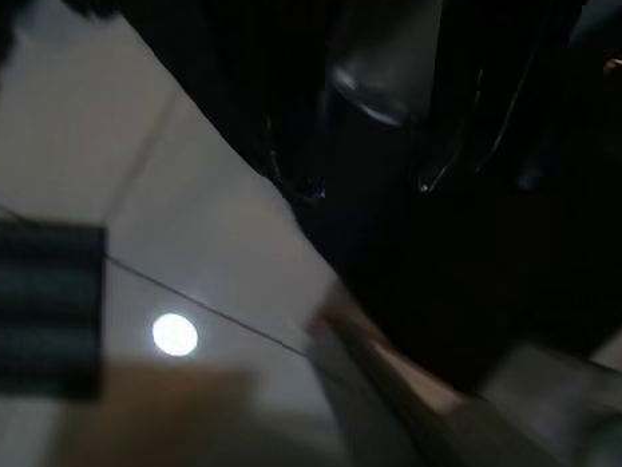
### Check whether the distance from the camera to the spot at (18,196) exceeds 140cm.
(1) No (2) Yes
1

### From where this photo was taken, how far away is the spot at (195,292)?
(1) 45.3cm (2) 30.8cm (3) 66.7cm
3

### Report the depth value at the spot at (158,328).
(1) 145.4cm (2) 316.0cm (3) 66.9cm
3

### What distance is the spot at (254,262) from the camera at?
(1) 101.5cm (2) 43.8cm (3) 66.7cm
3

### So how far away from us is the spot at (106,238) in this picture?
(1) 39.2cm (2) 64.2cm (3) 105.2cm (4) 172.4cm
2

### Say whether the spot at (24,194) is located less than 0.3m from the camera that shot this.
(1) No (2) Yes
1

